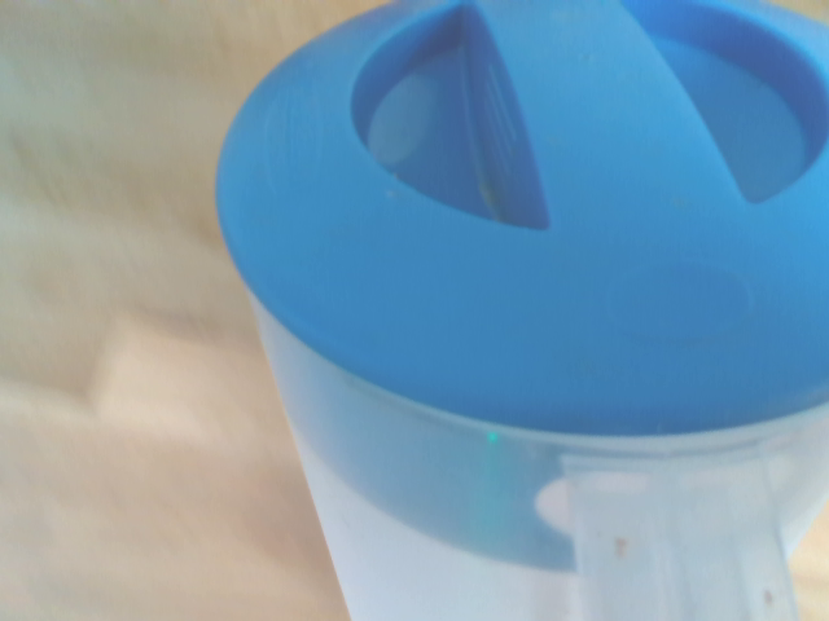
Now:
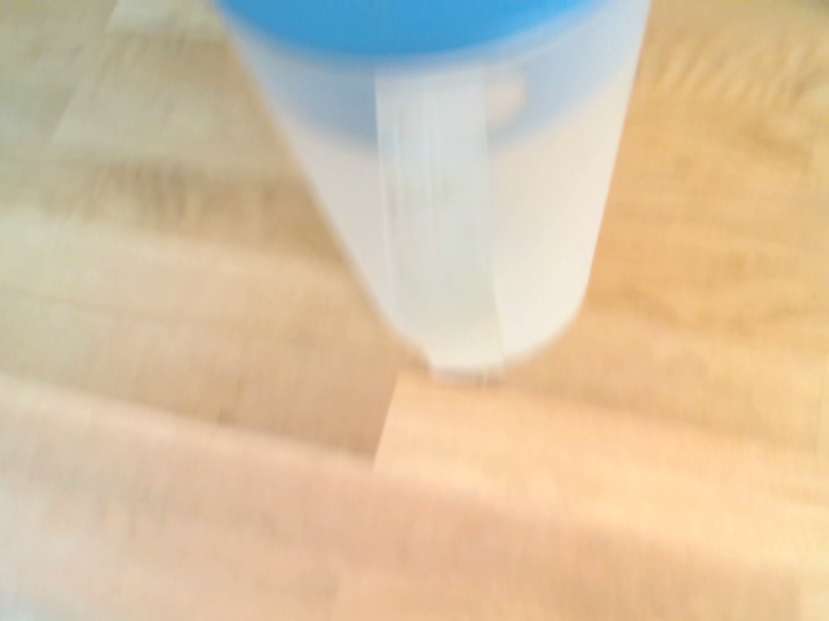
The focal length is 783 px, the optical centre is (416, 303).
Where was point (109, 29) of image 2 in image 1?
out of view
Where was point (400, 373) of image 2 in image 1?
[136, 324]
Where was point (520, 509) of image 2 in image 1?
[225, 434]
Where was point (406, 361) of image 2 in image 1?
[142, 314]
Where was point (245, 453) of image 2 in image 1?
out of view
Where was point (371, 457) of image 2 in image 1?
[100, 394]
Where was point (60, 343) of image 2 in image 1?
out of view
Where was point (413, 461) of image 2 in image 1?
[137, 397]
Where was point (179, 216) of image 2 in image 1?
out of view
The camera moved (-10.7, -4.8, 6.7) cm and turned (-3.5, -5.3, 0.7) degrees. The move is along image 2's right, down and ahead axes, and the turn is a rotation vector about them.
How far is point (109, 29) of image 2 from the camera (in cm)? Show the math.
Match in image 1: out of view, so can't triangulate
Estimated depth ≈ 49.2 cm
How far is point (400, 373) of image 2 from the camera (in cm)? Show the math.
Match in image 1: (136, 324)
Lens distortion: small
With the camera's turn undone = (136, 324) rotated by (3.5, 5.3, -0.7) degrees = (215, 279)
Disparity in x = 215 − 400 = -185 px
Pixels from centre = 215 − 416 = -201 px
Depth = (focal length × move right − pixels from centre × move ahead) / disparity = (783 × (-10.7) − (-201) × 6.7) / (-185) = (-8378.1 − (-1346.7)) / (-185) = -7031.4 / (-185) = 38.0 cm
